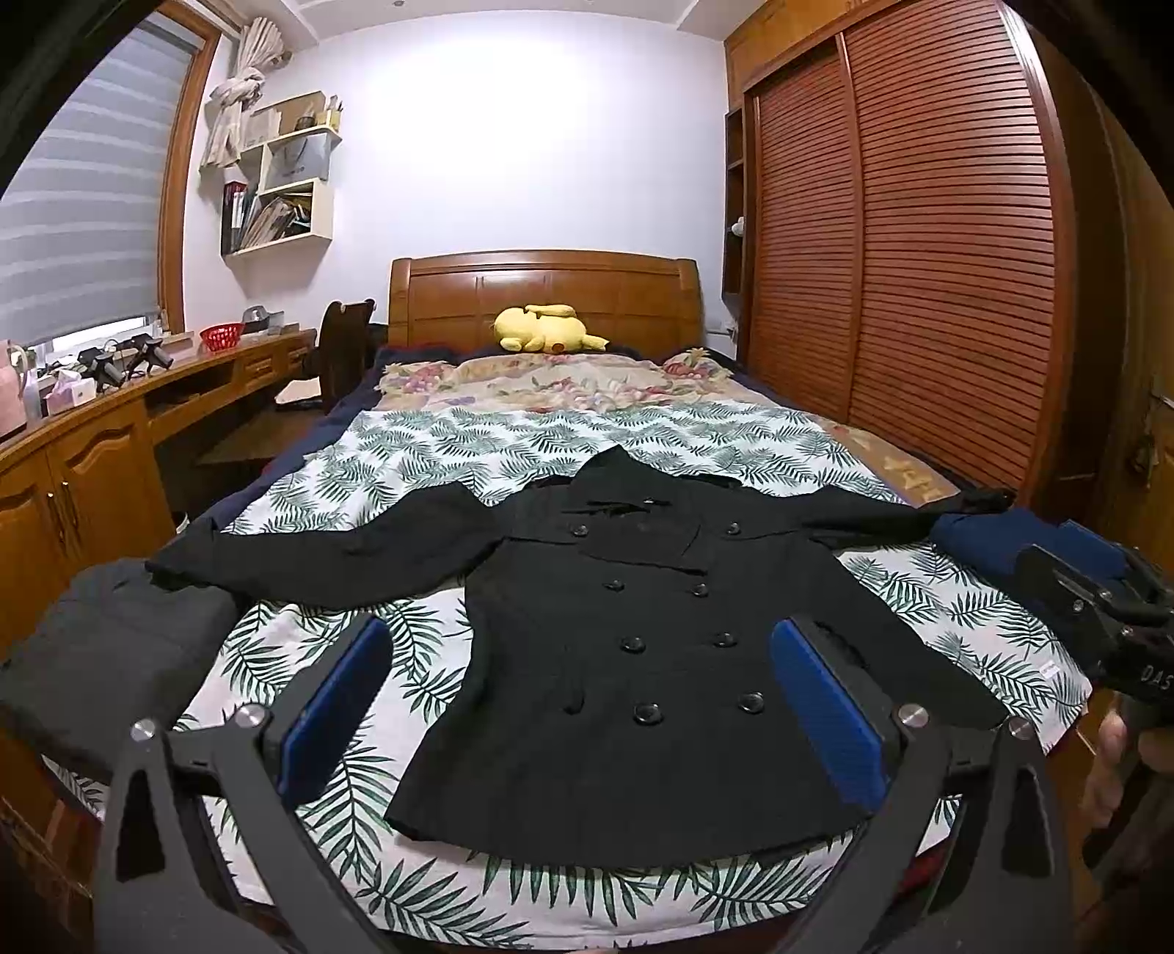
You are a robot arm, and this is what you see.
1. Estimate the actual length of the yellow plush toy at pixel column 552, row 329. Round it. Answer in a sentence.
The maximum extent of the yellow plush toy at pixel column 552, row 329 is roughly 38 cm.
